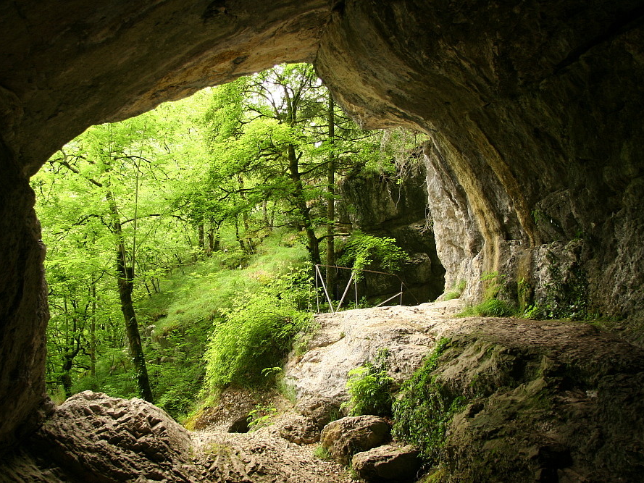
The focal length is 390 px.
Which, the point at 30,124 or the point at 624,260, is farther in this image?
the point at 624,260

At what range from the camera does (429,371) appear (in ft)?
17.5

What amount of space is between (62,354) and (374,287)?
10547 millimetres

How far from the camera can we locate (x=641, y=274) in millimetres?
4251

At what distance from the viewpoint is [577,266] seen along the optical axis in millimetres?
5266

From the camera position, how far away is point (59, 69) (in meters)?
3.47

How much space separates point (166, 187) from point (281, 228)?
5774mm

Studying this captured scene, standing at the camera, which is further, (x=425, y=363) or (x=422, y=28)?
(x=425, y=363)

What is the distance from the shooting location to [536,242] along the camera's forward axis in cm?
617

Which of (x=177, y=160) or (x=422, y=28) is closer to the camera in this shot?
(x=422, y=28)

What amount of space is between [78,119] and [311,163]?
983 centimetres

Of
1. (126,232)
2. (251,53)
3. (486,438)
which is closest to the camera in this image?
(486,438)

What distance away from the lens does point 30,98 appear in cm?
354

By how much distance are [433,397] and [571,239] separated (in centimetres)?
291

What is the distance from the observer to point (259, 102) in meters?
13.5

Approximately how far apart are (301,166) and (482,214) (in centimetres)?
814

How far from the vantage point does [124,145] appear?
9.76 meters

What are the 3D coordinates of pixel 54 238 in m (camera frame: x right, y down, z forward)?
(-6.34, -0.07, 9.17)

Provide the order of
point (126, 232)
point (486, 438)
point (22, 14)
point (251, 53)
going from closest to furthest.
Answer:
1. point (22, 14)
2. point (486, 438)
3. point (251, 53)
4. point (126, 232)

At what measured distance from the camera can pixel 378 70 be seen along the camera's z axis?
574 cm

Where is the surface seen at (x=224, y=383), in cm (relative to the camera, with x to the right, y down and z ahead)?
(-231, 337, 922)

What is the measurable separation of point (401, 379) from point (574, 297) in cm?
265

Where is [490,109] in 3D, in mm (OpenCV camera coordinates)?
(2370, -1852, 5494)
